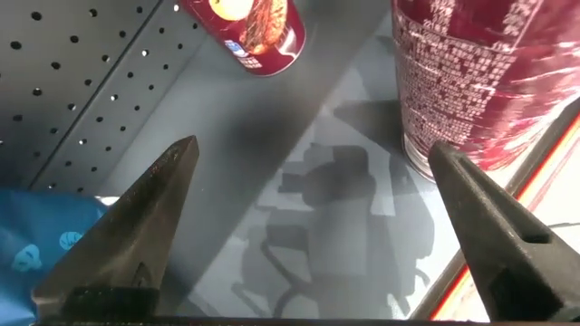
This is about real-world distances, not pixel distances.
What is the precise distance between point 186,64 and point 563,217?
323mm

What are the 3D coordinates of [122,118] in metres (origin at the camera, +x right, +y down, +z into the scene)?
(-0.161, -0.045, 0.282)

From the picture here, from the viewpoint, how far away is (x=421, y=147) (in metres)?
0.142

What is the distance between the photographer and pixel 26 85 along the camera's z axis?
0.711 feet

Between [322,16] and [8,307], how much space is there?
11.18 inches

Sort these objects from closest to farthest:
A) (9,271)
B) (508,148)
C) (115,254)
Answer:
(115,254) → (508,148) → (9,271)

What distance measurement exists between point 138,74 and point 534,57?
29.0 centimetres

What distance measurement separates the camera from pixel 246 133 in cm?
25.2

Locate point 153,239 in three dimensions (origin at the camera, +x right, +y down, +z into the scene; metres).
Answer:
(-0.039, 0.021, 0.084)

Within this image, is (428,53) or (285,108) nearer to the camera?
(428,53)

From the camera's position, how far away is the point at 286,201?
0.732ft

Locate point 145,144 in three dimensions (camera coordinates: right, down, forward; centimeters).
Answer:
(-14.5, -2.1, 29.3)

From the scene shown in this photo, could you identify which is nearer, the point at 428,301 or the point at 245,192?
the point at 428,301

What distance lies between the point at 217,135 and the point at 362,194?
0.135 m

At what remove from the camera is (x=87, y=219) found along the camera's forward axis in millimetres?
228

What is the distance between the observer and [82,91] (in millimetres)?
245

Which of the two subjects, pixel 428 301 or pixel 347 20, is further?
pixel 347 20

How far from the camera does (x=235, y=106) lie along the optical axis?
26.4 centimetres

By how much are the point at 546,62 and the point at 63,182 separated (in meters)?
0.338

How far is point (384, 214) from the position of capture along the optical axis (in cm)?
19.6

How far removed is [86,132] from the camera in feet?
0.867

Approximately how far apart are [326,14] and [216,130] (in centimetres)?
13.8

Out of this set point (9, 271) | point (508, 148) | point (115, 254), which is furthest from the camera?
point (9, 271)
